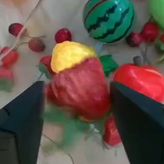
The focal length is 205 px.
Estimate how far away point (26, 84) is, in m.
0.29
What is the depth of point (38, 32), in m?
0.30
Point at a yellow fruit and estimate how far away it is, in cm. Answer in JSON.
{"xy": [70, 55], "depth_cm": 23.5}
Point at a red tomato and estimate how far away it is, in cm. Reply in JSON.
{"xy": [144, 81], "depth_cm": 20.4}
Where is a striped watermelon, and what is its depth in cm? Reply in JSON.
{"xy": [108, 17], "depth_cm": 22.0}
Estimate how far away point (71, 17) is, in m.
0.29
